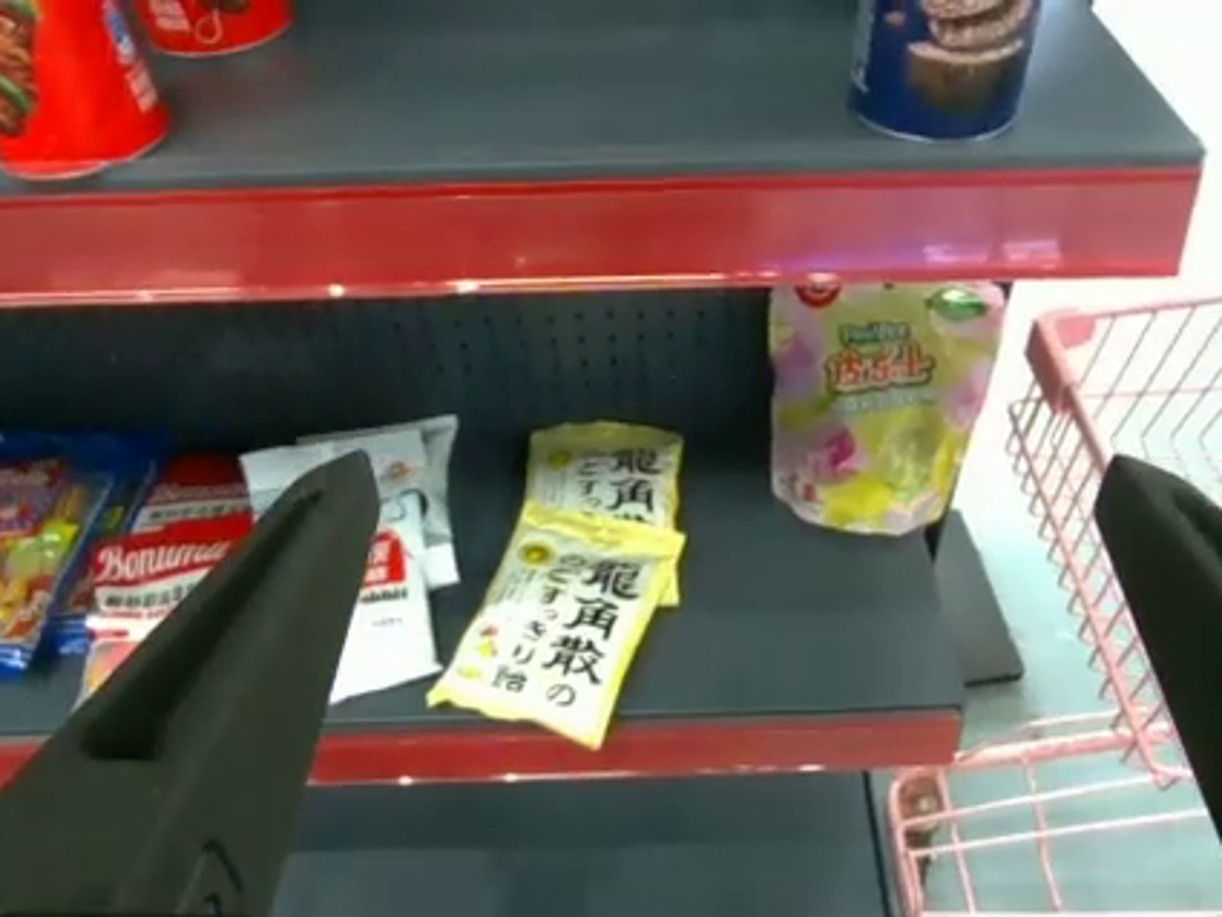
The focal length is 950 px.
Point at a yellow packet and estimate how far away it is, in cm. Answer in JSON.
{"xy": [553, 636], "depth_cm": 68.6}
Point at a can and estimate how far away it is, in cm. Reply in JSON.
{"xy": [941, 47], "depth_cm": 33.5}
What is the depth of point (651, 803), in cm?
103.5
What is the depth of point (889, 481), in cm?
74.1
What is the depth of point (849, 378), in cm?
71.3
